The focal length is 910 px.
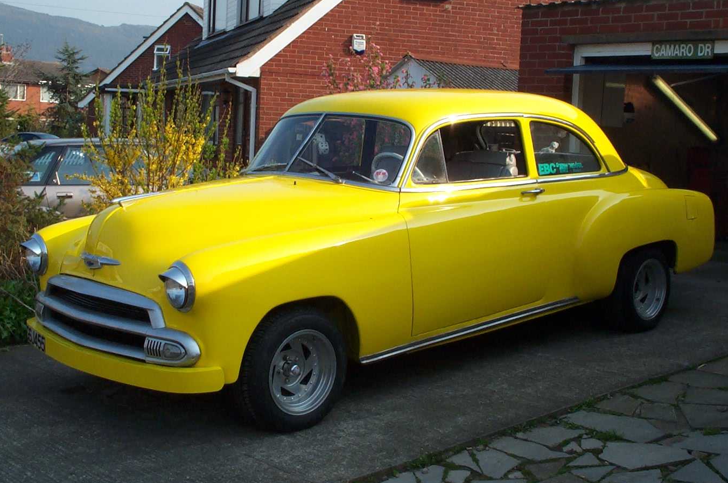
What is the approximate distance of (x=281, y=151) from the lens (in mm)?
6148

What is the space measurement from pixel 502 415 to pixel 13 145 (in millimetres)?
5453

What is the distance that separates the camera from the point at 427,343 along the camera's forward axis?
5.48m

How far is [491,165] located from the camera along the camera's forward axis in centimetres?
612

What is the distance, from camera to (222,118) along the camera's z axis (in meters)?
17.3

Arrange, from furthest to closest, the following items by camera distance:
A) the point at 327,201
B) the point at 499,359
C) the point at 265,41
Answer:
the point at 265,41 > the point at 499,359 > the point at 327,201

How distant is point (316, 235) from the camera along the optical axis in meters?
4.90

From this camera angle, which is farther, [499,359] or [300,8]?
[300,8]

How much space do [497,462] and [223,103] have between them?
16995 millimetres

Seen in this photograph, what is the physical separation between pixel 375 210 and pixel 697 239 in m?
3.32

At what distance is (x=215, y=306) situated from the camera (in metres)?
4.44

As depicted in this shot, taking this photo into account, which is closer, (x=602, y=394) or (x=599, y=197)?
(x=602, y=394)

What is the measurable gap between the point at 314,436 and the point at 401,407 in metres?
0.67

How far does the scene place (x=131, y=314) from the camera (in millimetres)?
4721

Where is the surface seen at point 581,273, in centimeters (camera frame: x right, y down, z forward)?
(153, 23, 636)

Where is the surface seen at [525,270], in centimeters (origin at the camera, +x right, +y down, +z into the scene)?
(107, 19, 598)

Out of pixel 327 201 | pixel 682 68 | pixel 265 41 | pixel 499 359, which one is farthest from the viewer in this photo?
pixel 265 41

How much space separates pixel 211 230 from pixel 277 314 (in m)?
0.58

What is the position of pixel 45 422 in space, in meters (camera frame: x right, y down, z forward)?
(-1.78, 1.01, 5.16)

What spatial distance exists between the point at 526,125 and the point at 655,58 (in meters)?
3.76

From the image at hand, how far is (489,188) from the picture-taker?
19.3ft

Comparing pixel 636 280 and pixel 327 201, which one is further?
pixel 636 280

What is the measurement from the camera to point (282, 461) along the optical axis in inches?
179
